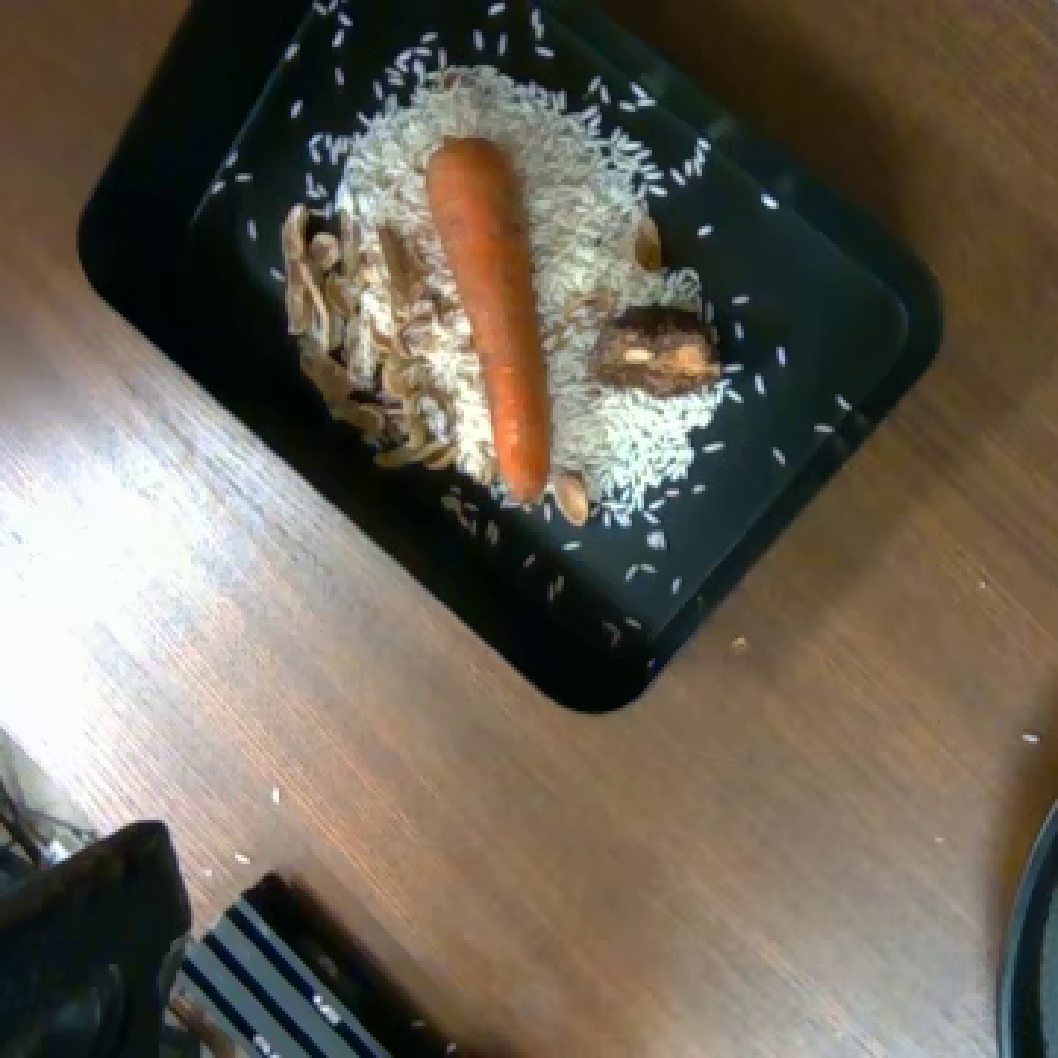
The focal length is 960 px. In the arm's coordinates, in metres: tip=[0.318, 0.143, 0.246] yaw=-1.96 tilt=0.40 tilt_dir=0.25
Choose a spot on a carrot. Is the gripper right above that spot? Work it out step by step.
Carrot: pixel (471, 180)
Spot straight below the gripper: (829, 531)
Offset right in the picture ~ -0.119 m
Offset up in the picture ~ 0.118 m
Picture right, in the arm's axes = (cos(yaw), sin(yaw)) = (cos(-1.96), sin(-1.96)) = (-0.379, -0.925)
Picture up, in the arm's axes = (-sin(yaw), cos(yaw)) = (0.925, -0.379)
Move = offset right * picture right + offset up * picture up = -0.119 * (-0.379, -0.925) + 0.118 * (0.925, -0.379) = (0.154, 0.065) m
New position = tip + move = (0.318, 0.143) + (0.154, 0.065) = (0.472, 0.208) m
Length of the move = sqrt(0.154**2 + 0.065**2) = 0.167 m
Lined up (within 0.02 m)? 0.167 >= 0.02, so no
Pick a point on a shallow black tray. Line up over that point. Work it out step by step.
Shallow black tray: pixel (213, 171)
Spot straight below the gripper: (829, 531)
Offset right in the picture ~ -0.242 m
Offset up in the picture ~ 0.133 m
Picture right, in the arm's axes = (cos(yaw), sin(yaw)) = (cos(-1.96), sin(-1.96)) = (-0.379, -0.925)
Picture up, in the arm's axes = (-sin(yaw), cos(yaw)) = (0.925, -0.379)
Move = offset right * picture right + offset up * picture up = -0.242 * (-0.379, -0.925) + 0.133 * (0.925, -0.379) = (0.215, 0.173) m
New position = tip + move = (0.318, 0.143) + (0.215, 0.173) = (0.533, 0.316) m
Length of the move = sqrt(0.215**2 + 0.173**2) = 0.276 m
Lined up to begin with (within 0.02 m)? 0.276 >= 0.02, so no
